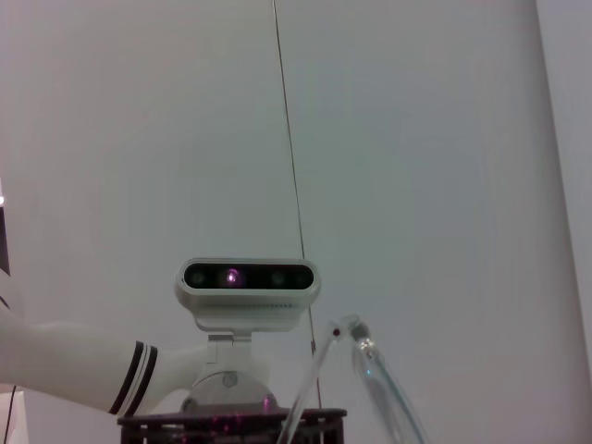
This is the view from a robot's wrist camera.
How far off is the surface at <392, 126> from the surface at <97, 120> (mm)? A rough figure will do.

Approx. 401 mm

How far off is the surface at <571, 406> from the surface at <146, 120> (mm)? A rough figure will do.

Approx. 709 mm

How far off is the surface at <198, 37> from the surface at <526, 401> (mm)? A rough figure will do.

Approx. 681 mm

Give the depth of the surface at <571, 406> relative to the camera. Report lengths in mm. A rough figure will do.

Approx. 793 mm

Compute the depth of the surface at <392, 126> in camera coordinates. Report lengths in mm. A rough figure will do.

Approx. 787 mm

